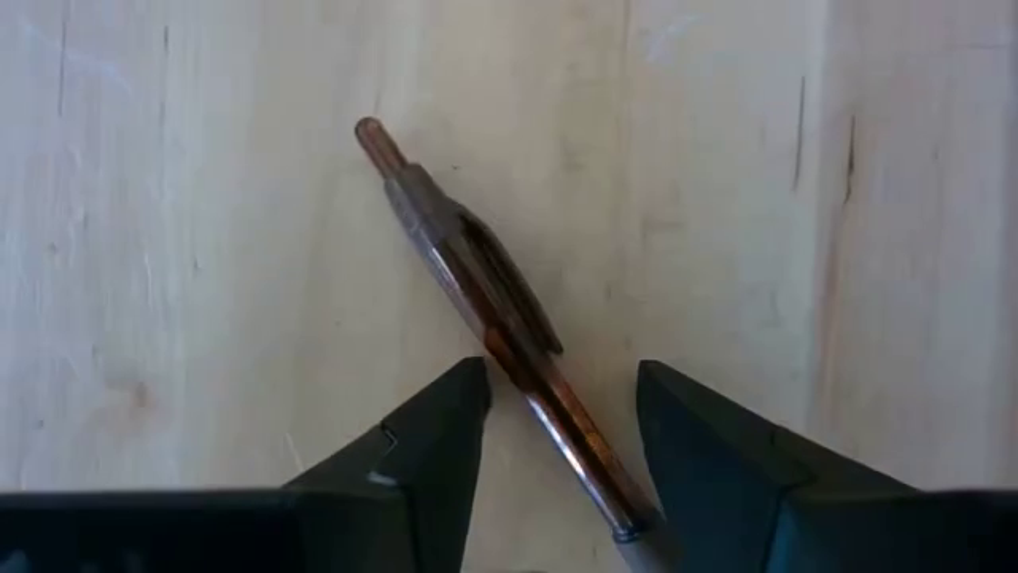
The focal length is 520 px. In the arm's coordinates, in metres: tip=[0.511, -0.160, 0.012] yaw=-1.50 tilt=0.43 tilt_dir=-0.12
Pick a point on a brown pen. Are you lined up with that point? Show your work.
Brown pen: at (477, 287)
Going straight down, the gripper lands at: (561, 381)
Error right in the picture ≈ -0.018 m
Error up in the picture ≈ 0.019 m
Picture right, in the arm's axes = (cos(yaw), sin(yaw)) = (cos(-1.50), sin(-1.50)) = (0.071, -0.997)
Picture up, in the arm's axes = (-sin(yaw), cos(yaw)) = (0.997, 0.071)
Move = error right × picture right + error up × picture up = -0.018 × (0.071, -0.997) + 0.019 × (0.997, 0.071) = (0.018, 0.019) m
Target = tip + move = (0.511, -0.160) + (0.018, 0.019) = (0.529, -0.141) m
Distance to move = √(0.018² + 0.019²) = 0.026 m
Lined up (within 0.02 m)? 0.026 ≥ 0.02, so no
